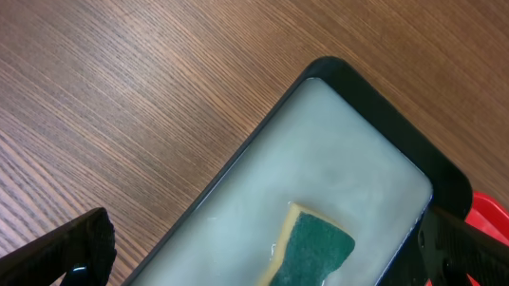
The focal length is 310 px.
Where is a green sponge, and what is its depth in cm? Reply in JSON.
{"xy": [314, 246], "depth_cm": 24.0}
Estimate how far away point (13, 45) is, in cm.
24.5
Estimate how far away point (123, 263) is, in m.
0.240
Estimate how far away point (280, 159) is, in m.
0.274
